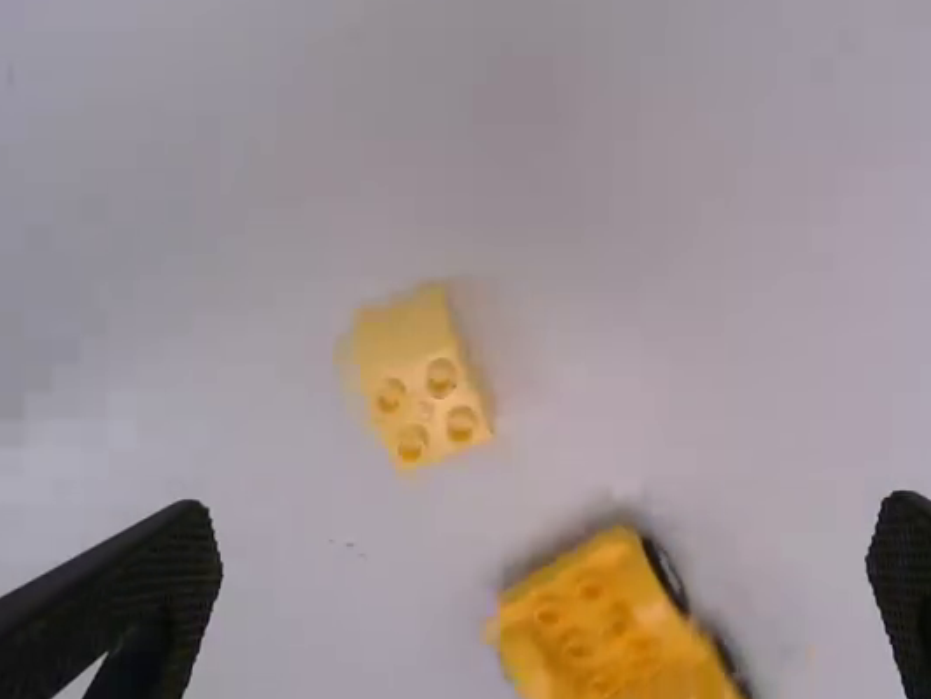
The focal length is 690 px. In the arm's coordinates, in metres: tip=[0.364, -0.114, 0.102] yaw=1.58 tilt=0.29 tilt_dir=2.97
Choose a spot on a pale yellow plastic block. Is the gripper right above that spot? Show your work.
Pale yellow plastic block: at (413, 375)
Spot straight below the gripper: (524, 326)
Error right in the picture: about -0.033 m
Error up in the picture: about -0.010 m
Picture right, in the arm's axes = (cos(yaw), sin(yaw)) = (cos(1.58), sin(1.58)) = (-0.009, 1.000)
Picture up, in the arm's axes = (-sin(yaw), cos(yaw)) = (-1.000, -0.009)
Move = error right * picture right + error up * picture up = -0.033 * (-0.009, 1.000) + (-0.010) * (-1.000, -0.009) = (0.010, -0.033) m
Goal = tip + move = (0.364, -0.114) + (0.010, -0.033) = (0.374, -0.147) m
Distance to move = sqrt(0.010^2 + (-0.033)^2) = 0.034 m
Lined up (within 0.02 m)? 0.034 >= 0.02, so no
